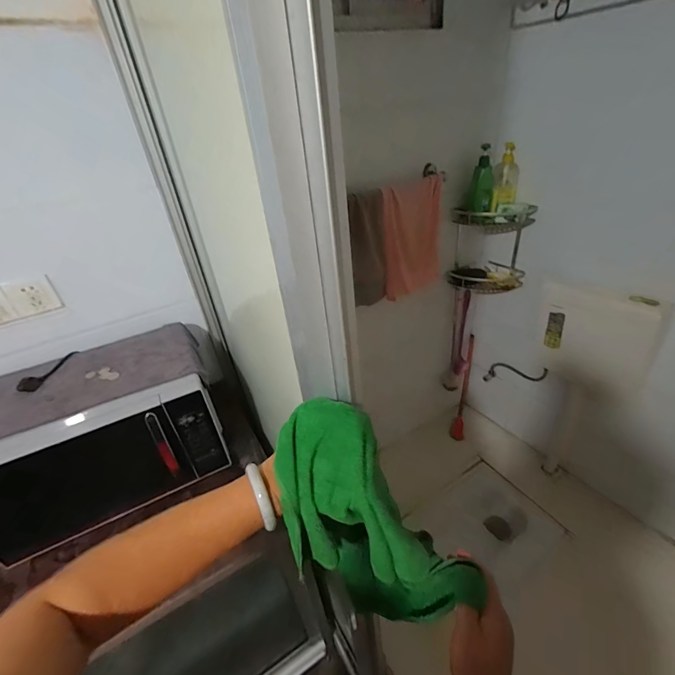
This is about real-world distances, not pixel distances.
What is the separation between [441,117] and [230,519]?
1397mm

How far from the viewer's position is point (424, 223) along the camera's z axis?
1.207m

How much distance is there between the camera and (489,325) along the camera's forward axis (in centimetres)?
164.7

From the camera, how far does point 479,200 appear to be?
1.279 m

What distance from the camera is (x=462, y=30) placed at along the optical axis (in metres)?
1.102

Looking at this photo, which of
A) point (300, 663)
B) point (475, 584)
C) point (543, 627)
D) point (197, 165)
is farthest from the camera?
point (543, 627)

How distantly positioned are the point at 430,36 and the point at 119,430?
1382 millimetres

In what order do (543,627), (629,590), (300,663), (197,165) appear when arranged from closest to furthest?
(197,165) < (300,663) < (629,590) < (543,627)

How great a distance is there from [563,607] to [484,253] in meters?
1.467

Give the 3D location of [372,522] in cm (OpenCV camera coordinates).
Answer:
(3.6, 18.9, 36.3)

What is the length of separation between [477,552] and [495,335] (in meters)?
0.975

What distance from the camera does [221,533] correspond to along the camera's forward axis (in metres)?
0.366

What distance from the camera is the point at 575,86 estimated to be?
1105 millimetres

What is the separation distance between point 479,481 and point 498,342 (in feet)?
2.160

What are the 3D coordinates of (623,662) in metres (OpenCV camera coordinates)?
(0.946, 1.075, 1.176)

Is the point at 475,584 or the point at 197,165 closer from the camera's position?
the point at 475,584

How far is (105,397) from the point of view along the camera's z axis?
0.710 meters

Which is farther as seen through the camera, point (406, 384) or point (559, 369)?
point (406, 384)

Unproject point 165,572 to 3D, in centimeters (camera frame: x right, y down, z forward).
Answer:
(-16.3, 22.4, 33.8)

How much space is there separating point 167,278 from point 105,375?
35.9 cm

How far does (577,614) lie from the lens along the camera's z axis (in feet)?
4.345

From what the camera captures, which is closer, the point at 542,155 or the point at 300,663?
the point at 300,663

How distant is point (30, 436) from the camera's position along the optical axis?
641 mm
